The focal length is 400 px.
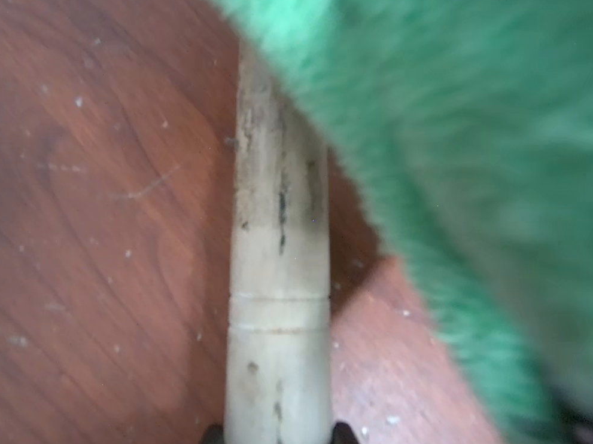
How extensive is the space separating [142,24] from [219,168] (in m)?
0.046

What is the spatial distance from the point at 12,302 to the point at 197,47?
0.263ft

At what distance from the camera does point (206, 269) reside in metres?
0.106

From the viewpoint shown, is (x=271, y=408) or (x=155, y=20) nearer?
(x=271, y=408)

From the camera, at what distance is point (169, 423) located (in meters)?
0.098

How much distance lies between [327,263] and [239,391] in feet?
0.106

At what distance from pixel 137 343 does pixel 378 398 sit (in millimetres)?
64

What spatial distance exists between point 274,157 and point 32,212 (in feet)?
0.209

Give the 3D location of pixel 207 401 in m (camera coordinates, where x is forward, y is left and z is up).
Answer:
(0.101, 0.022, -0.042)

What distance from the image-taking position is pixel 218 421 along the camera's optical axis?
101mm

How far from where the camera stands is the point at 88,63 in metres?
0.109

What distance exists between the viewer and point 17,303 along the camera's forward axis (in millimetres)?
96

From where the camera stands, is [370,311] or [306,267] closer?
[306,267]

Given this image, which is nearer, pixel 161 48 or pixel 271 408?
pixel 271 408

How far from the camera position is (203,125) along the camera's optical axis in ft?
0.371

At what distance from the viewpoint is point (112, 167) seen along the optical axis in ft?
0.347

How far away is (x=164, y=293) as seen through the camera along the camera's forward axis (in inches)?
4.06

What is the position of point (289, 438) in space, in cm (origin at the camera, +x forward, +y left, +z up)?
(8.2, 0.2, -4.0)

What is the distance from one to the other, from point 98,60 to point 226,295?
0.234 ft

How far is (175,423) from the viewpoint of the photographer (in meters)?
0.099

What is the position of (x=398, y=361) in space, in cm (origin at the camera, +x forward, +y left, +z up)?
(11.4, -2.8, -3.6)
